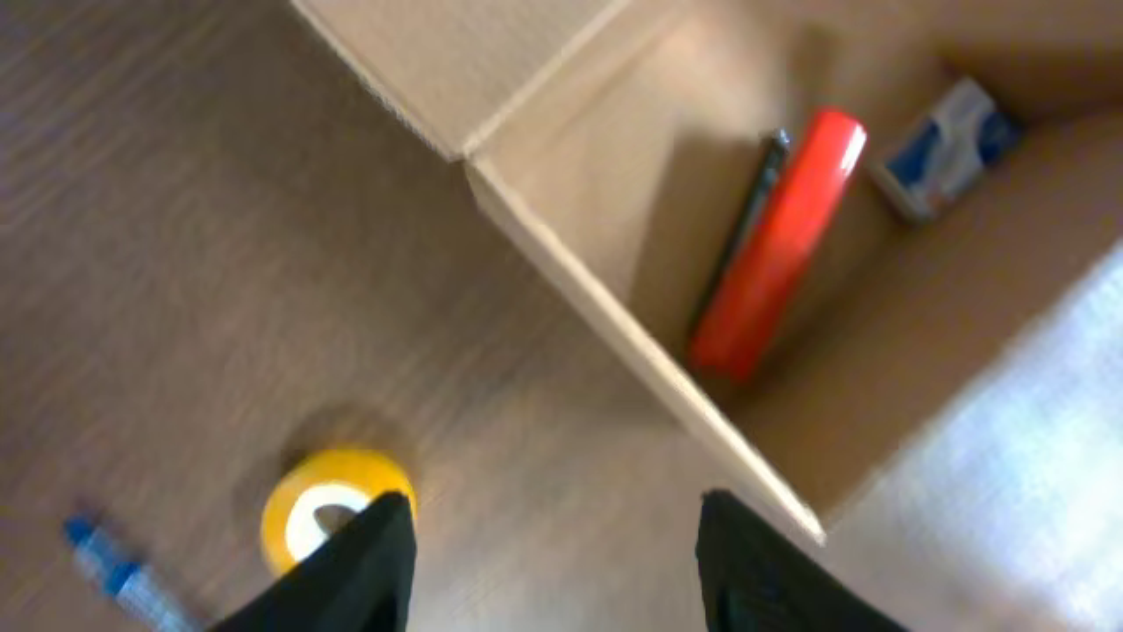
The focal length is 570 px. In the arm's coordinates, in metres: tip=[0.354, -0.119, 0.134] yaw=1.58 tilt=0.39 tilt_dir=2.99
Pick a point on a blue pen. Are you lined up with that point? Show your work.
Blue pen: pixel (118, 573)
Where the gripper would land: (537, 373)
Error right in the image ≈ -0.165 m
Error up in the image ≈ -0.078 m
Image right, in the arm's axes = (cos(yaw), sin(yaw)) = (cos(1.58), sin(1.58)) = (-0.009, 1.000)
Image up, in the arm's axes = (-sin(yaw), cos(yaw)) = (-1.000, -0.009)
Move = error right * image right + error up * image up = -0.165 * (-0.009, 1.000) + (-0.078) * (-1.000, -0.009) = (0.079, -0.164) m
Target = tip + move = (0.354, -0.119) + (0.079, -0.164) = (0.433, -0.283) m
Length of the move = sqrt(0.079^2 + (-0.164)^2) = 0.182 m
Lined up (within 0.02 m)? 0.182 >= 0.02, so no
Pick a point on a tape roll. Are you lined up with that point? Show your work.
Tape roll: pixel (341, 476)
Where the gripper would land: (537, 373)
Error right in the image ≈ -0.075 m
Error up in the image ≈ -0.037 m
Image right, in the arm's axes = (cos(yaw), sin(yaw)) = (cos(1.58), sin(1.58)) = (-0.009, 1.000)
Image up, in the arm's axes = (-sin(yaw), cos(yaw)) = (-1.000, -0.009)
Move = error right * image right + error up * image up = -0.075 * (-0.009, 1.000) + (-0.037) * (-1.000, -0.009) = (0.038, -0.075) m
Target = tip + move = (0.354, -0.119) + (0.038, -0.075) = (0.392, -0.194) m
Length of the move = sqrt(0.038^2 + (-0.075)^2) = 0.084 m
Lined up (within 0.02 m)? 0.084 >= 0.02, so no
